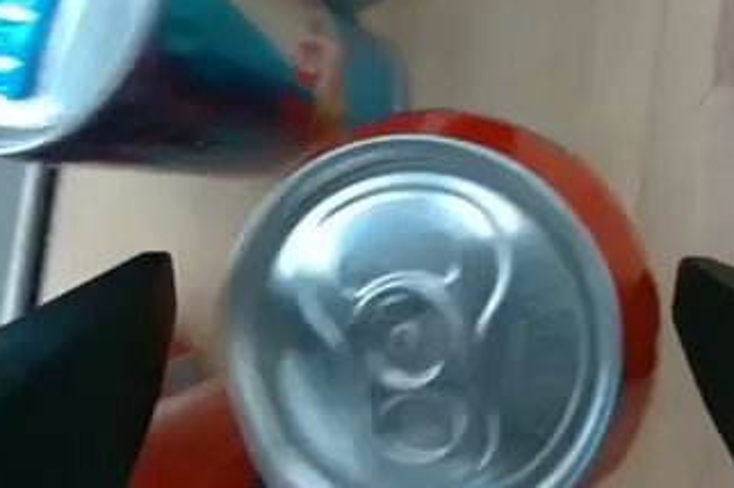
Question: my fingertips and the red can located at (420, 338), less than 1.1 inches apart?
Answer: yes

